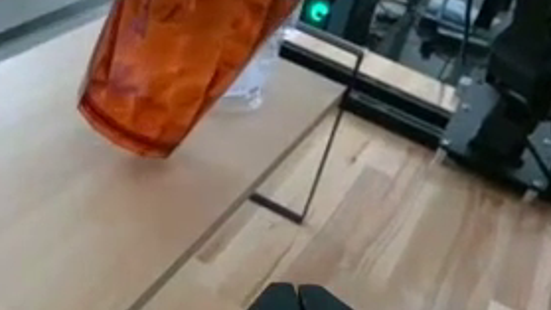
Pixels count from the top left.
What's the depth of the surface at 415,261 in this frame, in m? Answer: 0.590 metres
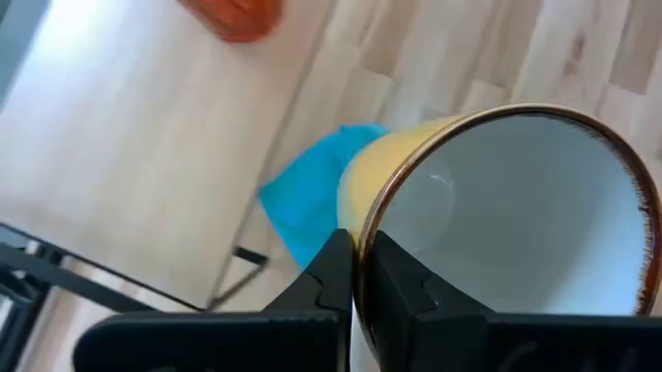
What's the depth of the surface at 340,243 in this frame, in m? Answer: 0.092 metres
